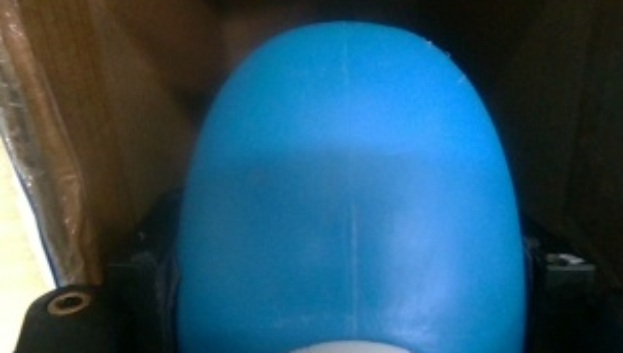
[request] Checking: how far is point [349, 228] from my camera right now? I need it in centimetres.
[reply] The depth is 7 cm.
[request] Checking: how far is point [17, 48] from my camera right now? I need it in centimetres.
[reply] The depth is 6 cm.
[request] Checking: how far is point [570, 318] from my camera right now? I need it in centimetres.
[reply] The depth is 7 cm.
